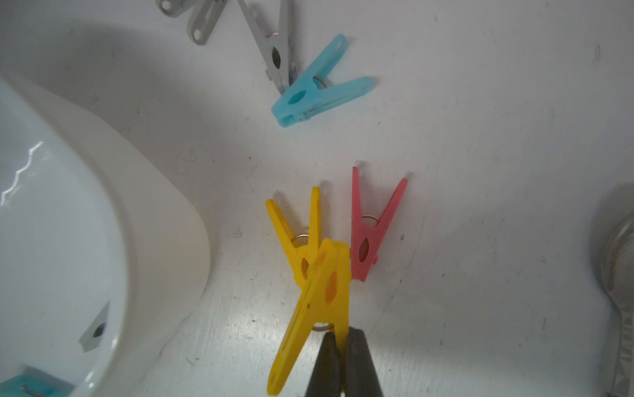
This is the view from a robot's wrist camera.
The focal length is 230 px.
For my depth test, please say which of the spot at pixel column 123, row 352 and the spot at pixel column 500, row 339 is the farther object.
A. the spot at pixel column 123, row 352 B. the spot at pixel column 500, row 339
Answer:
B
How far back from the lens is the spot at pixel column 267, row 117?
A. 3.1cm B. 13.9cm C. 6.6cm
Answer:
B
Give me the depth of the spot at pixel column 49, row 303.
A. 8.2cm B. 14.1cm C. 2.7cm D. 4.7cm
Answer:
B
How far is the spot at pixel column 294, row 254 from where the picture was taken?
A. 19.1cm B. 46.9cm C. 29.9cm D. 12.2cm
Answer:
D
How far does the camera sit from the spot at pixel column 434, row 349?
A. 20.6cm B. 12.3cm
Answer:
B
